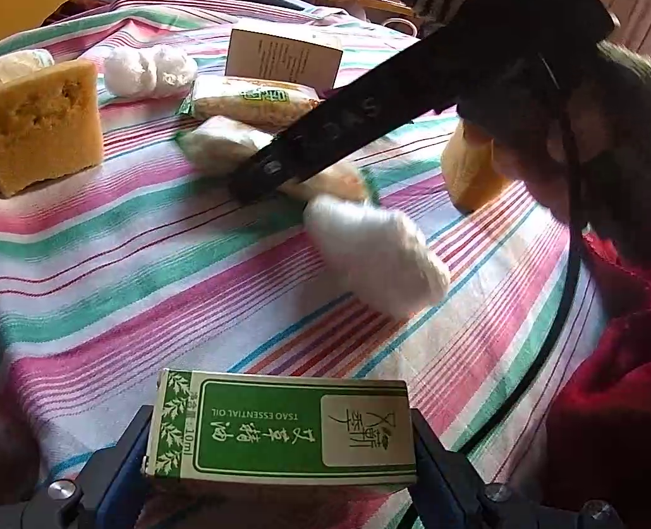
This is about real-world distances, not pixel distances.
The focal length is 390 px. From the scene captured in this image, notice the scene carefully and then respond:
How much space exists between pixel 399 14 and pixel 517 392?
1239 millimetres

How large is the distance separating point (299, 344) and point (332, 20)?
0.722 meters

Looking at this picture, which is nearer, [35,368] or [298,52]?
[35,368]

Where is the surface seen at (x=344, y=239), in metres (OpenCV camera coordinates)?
(0.008, -0.010, 0.155)

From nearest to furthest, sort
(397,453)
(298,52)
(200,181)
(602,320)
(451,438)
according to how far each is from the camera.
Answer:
(397,453) < (451,438) < (200,181) < (602,320) < (298,52)

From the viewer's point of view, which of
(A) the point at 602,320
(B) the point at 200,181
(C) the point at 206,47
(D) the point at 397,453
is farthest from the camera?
(C) the point at 206,47

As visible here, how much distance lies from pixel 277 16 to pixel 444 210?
1.663ft

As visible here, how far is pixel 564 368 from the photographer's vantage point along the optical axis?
0.605ft

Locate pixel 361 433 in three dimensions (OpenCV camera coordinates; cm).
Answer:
(1.0, 4.3, 9.3)

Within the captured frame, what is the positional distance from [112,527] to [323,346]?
0.102 m

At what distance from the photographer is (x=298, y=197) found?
203 millimetres

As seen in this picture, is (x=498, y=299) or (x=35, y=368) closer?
(x=35, y=368)

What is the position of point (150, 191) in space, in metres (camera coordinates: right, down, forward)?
(-0.087, -0.039, 0.180)

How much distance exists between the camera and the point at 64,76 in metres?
0.143

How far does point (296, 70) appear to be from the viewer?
30.6cm

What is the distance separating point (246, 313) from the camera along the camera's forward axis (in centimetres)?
14.8

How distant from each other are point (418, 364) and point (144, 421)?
0.359 ft

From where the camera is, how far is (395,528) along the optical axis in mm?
109

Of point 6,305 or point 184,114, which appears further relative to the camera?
point 184,114

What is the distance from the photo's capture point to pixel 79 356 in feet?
0.365

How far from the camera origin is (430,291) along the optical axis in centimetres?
15.5

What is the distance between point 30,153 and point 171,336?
122 mm

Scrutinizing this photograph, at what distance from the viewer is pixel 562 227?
29.5 cm
